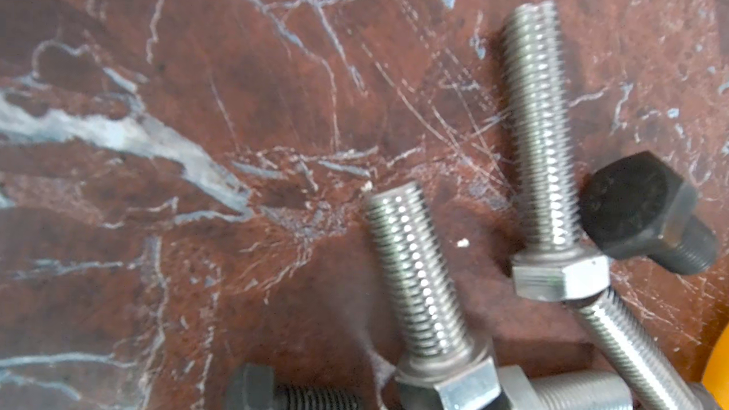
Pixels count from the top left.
**Work out how long the black bolt at (638, 203) is. Tell me briefly.**
1.7 inches or so.

**Between the black bolt at (638, 203) and the silver bolt at (447, 379), how far is it? Tell me briefly.**
I'd say 2.5 inches.

**The silver bolt at (447, 379) is how far from the camera? Tell me briefly.**
The depth is 3.3 inches.

**What depth would a depth sensor at the camera report for the black bolt at (638, 203)? Tell me briefly.**
Around 3.8 inches.

